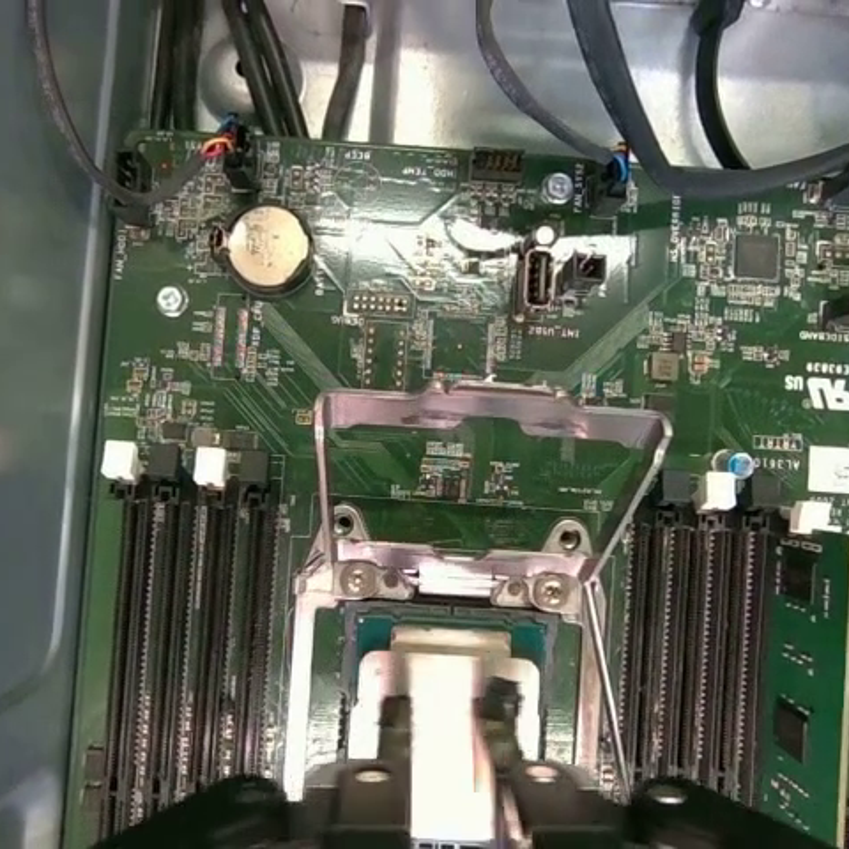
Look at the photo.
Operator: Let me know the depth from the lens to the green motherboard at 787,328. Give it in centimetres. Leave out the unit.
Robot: 17.7
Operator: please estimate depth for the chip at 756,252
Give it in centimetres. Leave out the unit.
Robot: 17.7
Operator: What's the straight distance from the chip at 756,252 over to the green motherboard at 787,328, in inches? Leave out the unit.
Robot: 0.8
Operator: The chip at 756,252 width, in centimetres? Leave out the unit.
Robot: 1.1
